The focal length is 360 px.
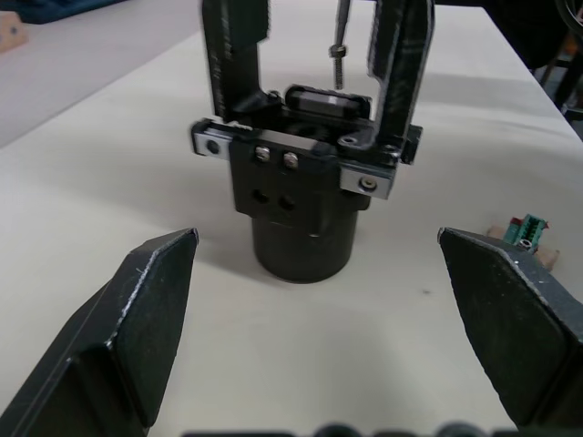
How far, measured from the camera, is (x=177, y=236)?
88mm

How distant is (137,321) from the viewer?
64 mm

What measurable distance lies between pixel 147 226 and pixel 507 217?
0.18 metres

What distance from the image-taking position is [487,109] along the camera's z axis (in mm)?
289

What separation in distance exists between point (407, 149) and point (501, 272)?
0.201 feet

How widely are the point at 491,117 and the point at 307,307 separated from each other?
0.753 feet

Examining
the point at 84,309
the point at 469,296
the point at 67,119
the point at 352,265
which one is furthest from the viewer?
the point at 67,119

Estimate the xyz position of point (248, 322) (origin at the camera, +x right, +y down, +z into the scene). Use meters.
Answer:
(-0.016, 0.041, 0.135)

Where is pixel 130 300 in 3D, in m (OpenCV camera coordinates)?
(-0.028, 0.015, 0.064)

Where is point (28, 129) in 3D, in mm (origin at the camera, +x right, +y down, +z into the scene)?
(-183, -58, 249)

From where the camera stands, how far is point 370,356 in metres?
0.12

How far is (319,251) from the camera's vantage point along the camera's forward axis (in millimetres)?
142

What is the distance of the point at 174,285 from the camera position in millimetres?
81

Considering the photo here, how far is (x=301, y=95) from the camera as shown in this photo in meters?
0.14

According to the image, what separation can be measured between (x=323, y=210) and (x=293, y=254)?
33 mm

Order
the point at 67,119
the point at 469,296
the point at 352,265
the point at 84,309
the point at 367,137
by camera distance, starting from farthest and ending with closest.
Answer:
the point at 67,119 > the point at 352,265 > the point at 367,137 > the point at 469,296 > the point at 84,309

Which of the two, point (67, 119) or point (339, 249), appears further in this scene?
point (67, 119)

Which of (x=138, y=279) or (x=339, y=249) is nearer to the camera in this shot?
(x=138, y=279)

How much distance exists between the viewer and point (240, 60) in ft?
0.41

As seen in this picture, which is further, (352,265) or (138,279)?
(352,265)

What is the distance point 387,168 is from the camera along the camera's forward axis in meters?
0.11

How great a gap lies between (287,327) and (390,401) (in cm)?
4.3

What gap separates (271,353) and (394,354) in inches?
1.69
